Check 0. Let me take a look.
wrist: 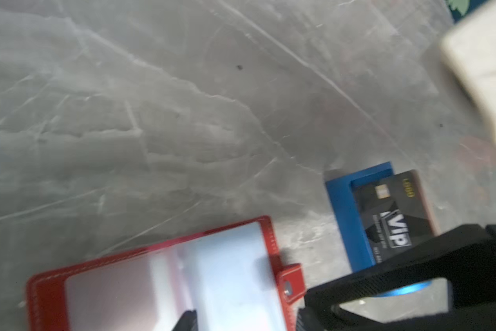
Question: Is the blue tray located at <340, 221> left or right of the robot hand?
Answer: right

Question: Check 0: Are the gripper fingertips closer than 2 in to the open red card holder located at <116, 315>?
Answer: no

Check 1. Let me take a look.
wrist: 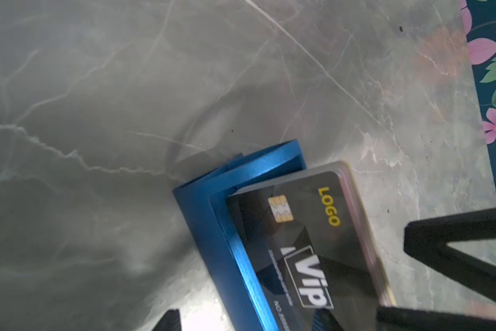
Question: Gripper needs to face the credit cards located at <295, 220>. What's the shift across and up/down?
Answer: 0.7 in to the right; 0.9 in up

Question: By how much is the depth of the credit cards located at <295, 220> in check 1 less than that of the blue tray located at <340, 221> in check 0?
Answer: 5.7 in

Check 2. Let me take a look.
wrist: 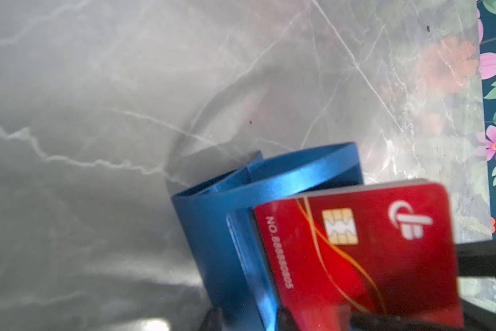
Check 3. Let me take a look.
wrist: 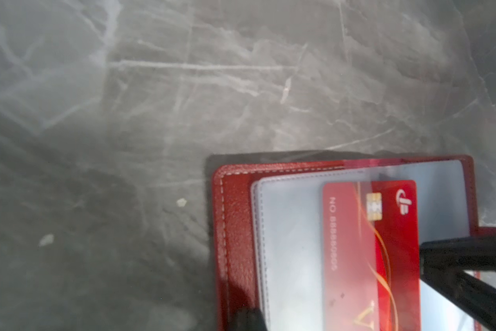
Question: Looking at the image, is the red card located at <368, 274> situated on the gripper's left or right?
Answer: right

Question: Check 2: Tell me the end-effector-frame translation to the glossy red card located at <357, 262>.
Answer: 1.2 in to the right; 1.3 in up; 0.2 in back

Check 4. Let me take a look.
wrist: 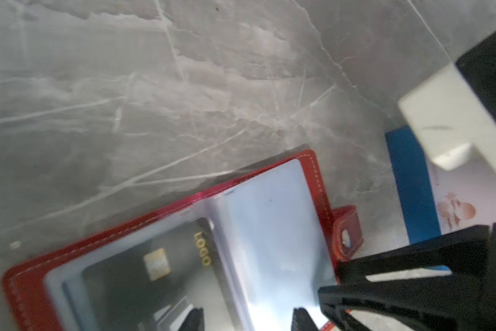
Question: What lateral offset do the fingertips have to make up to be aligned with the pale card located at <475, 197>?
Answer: 6.5 in to the right

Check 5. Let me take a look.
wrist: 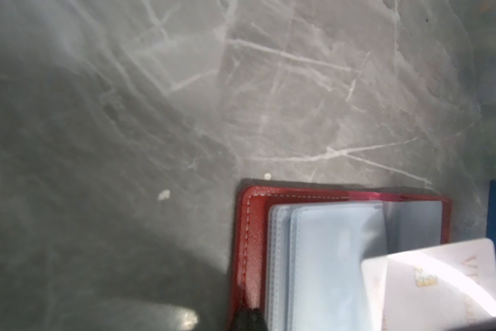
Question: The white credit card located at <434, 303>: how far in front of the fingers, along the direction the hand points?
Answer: approx. 1.0 in

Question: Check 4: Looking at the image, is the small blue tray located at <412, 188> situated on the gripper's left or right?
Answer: right

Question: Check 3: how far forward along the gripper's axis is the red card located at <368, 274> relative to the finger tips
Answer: approx. 0.8 in

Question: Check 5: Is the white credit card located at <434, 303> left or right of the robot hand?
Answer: right

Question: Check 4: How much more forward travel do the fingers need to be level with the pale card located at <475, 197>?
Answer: approx. 3.9 in

